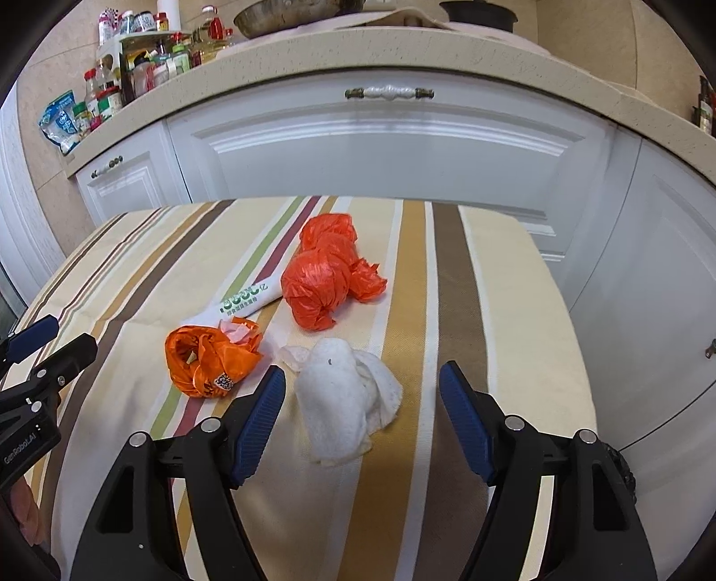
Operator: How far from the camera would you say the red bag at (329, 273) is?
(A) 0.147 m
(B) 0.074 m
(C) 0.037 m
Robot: A
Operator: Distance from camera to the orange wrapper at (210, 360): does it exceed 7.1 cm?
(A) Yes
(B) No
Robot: A
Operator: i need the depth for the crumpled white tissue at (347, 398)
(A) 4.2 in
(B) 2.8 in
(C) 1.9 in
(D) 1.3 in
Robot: A
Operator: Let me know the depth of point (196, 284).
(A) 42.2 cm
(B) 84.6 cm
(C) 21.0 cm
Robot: C
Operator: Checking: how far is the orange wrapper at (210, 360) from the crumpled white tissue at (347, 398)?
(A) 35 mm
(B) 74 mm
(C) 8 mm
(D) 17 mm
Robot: B
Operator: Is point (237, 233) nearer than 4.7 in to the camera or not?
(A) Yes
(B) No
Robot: B
